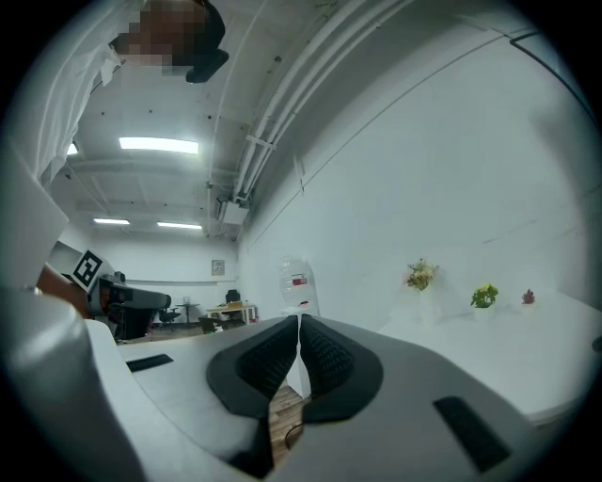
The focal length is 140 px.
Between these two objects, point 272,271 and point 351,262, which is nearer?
point 351,262

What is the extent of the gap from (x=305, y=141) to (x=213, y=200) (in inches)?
106.51

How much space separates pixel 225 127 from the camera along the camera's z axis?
1891mm

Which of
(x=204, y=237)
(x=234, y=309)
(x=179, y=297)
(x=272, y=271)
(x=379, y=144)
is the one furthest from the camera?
(x=204, y=237)

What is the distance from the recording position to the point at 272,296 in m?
2.17

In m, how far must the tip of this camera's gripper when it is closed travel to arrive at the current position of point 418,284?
0.70

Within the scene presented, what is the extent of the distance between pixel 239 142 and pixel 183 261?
13.173 feet

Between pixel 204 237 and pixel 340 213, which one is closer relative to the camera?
pixel 340 213

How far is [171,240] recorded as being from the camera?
3747 millimetres

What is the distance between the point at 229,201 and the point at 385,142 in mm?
2956

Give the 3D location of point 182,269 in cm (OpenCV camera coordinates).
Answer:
(-385.0, 89.6, 375.7)

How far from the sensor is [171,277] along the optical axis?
3.47m

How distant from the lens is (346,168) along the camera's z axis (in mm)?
1117

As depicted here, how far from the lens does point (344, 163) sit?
1.14 meters

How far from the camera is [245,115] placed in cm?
176.1

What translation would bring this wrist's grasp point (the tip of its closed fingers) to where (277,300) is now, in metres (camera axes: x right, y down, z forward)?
(-0.361, 0.829, 1.911)

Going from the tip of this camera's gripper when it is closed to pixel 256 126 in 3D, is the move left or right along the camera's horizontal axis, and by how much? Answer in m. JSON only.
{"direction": "left", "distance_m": 0.553}

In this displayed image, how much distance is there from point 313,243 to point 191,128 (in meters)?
2.83

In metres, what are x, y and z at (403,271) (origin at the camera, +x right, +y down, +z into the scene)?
(0.588, 0.171, 0.707)

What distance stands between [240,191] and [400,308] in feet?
9.50

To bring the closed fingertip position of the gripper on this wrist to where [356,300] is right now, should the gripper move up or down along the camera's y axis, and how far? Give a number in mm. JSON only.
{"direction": "down", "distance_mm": 372}

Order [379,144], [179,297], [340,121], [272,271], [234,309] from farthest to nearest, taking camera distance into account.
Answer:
[179,297]
[234,309]
[272,271]
[340,121]
[379,144]

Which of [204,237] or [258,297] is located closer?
[258,297]

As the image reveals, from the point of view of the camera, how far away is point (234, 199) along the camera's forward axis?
275.5cm

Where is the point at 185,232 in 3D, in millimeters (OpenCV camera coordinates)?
(-3977, -315, 4059)

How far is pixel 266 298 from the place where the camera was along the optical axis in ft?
7.79

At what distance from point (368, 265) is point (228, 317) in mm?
4743
